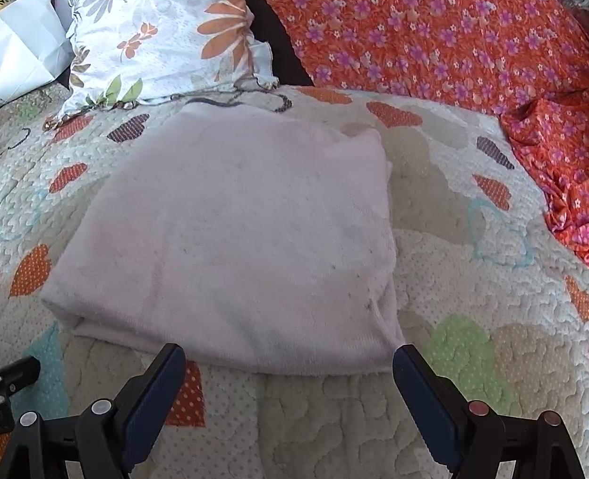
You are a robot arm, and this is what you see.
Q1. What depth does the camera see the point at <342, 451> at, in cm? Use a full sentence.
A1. The camera sees the point at <342, 451> at a depth of 11.5 centimeters.

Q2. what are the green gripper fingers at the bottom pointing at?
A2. The fingers are black, not green; they point toward the folded cloth.

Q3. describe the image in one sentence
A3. A folded pale pink cloth lies on a patterned quilt in front of black gripper fingers, with a floral pillow and red flowered fabric behind it.

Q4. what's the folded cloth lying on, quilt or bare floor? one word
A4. Quilt

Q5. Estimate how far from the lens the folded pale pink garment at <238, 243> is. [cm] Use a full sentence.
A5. Seen from the camera, the folded pale pink garment at <238, 243> lies at a depth of 16.7 centimeters.

